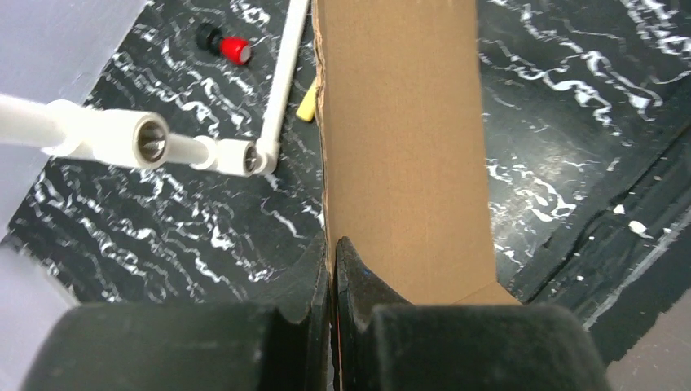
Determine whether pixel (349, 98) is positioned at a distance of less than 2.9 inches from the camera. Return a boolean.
False
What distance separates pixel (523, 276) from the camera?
18.2 inches.
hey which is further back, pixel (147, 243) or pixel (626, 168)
Pixel (147, 243).
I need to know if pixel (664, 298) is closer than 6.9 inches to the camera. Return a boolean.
False
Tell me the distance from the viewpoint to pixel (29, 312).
23.3 inches.
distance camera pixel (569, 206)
17.5 inches.
